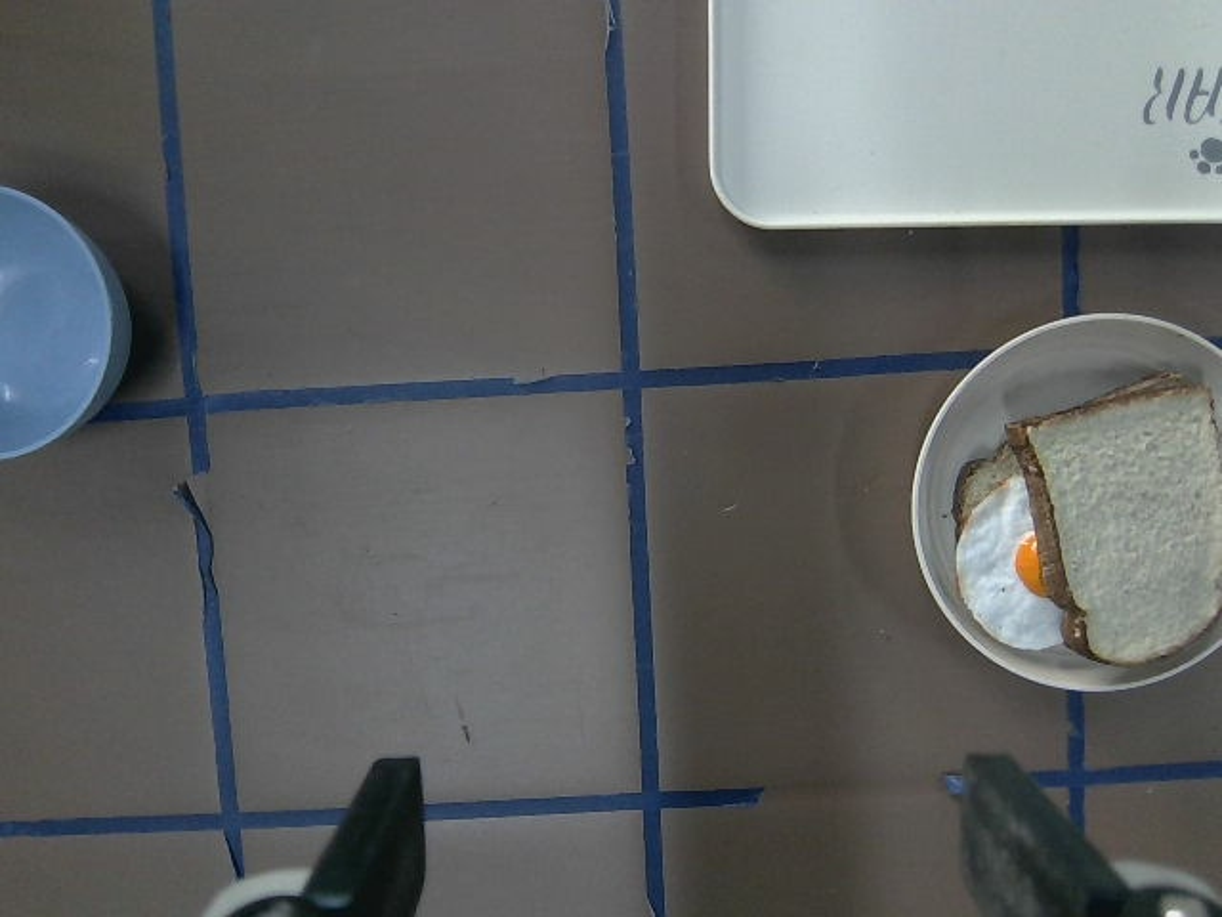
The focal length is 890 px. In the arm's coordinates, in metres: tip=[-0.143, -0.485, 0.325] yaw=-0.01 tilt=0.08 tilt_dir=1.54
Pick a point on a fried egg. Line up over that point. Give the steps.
Fried egg: at (1003, 593)
Spot straight below the gripper: (643, 547)
Gap right in the picture ≈ 0.190 m
Gap up in the picture ≈ -0.026 m
Picture right, in the arm's axes = (cos(yaw), sin(yaw)) = (cos(-0.01), sin(-0.01)) = (1.000, -0.010)
Picture up, in the arm's axes = (-sin(yaw), cos(yaw)) = (0.010, 1.000)
Move = gap right · picture right + gap up · picture up = 0.190 · (1.000, -0.010) + (-0.026) · (0.010, 1.000) = (0.190, -0.028) m
Goal = tip + move = (-0.143, -0.485) + (0.190, -0.028) = (0.047, -0.513) m
Length of the move = √(0.190² + (-0.028)²) = 0.192 m
Already lined up (within 0.02 m)? 0.192 ≥ 0.02, so no
